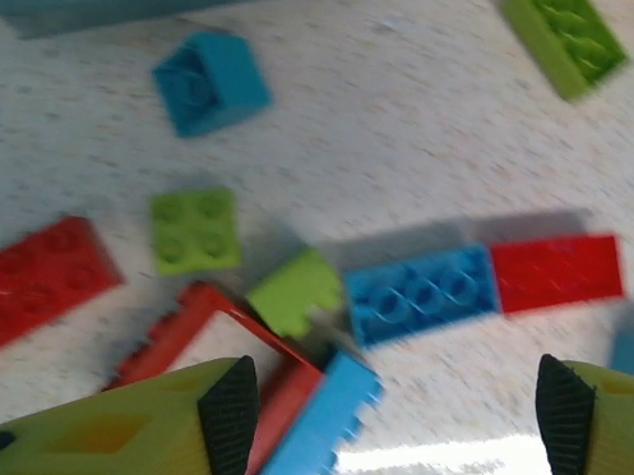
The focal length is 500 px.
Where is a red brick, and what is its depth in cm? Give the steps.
Position in the image: (558, 272)
Opposite edges: (552, 238), (562, 303)
Size in the image = √((562 − 552)² + (303 − 238)²) = 66 px
True size ≈ 3.0 cm
Depth = focal length × true size / size in the image = 500 × 3.0 / 66 = 22.7 cm
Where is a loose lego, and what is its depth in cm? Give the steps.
Position in the image: (194, 229)
Opposite edges: (152, 235), (236, 226)
Size in the image = √((236 − 152)² + (235 − 226)²) = 84 px
True size ≈ 3.1 cm
Depth = focal length × true size / size in the image = 500 × 3.1 / 84 = 18.5 cm
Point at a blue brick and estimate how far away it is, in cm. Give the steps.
Position in the image: (421, 295)
Opposite edges: (350, 312), (496, 276)
Size in the image = √((496 − 350)² + (312 − 276)²) = 150 px
True size ≈ 6.5 cm
Depth = focal length × true size / size in the image = 500 × 6.5 / 150 = 21.7 cm
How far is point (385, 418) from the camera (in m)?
0.22
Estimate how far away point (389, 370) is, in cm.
22.6
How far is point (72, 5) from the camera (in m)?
0.17
